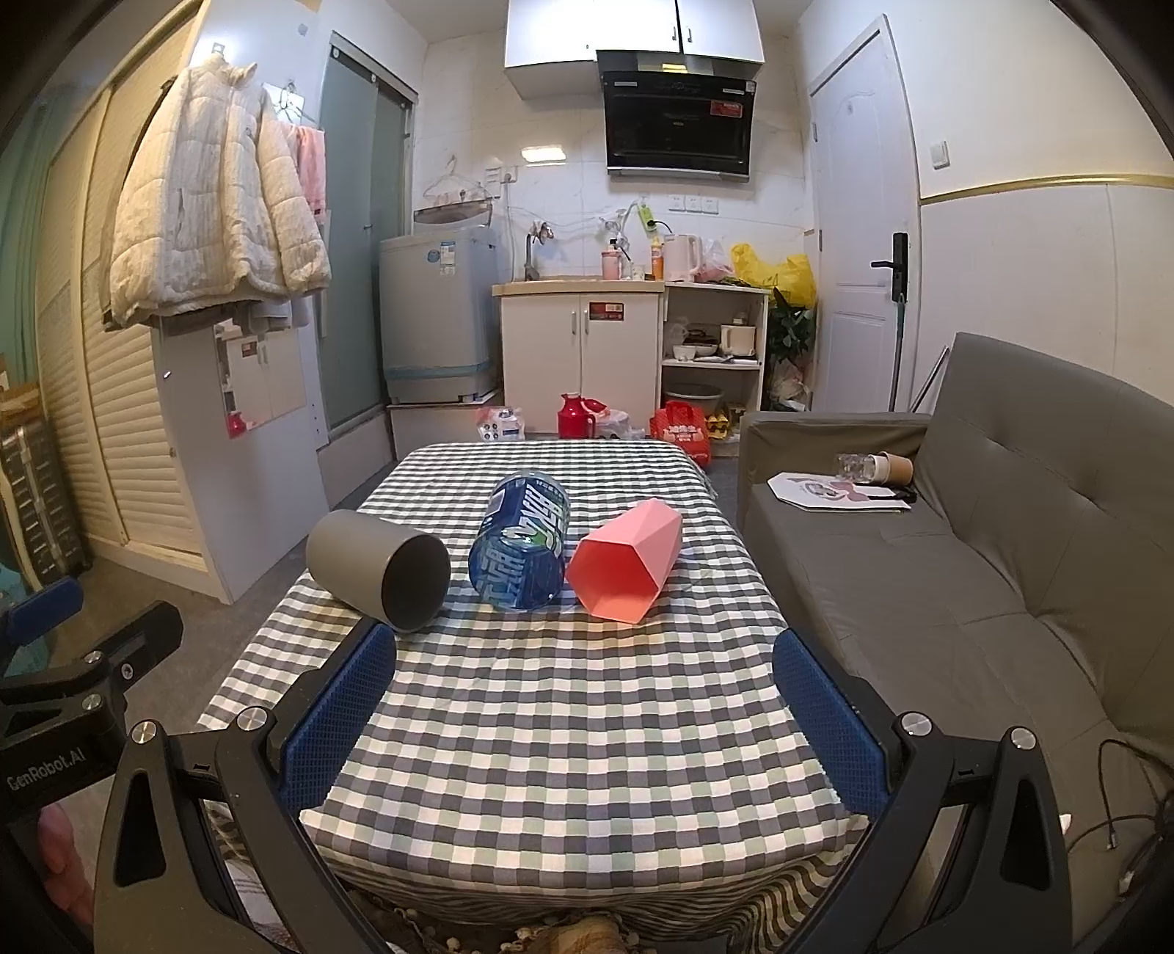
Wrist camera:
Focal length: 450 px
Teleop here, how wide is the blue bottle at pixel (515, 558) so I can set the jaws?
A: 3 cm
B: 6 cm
B
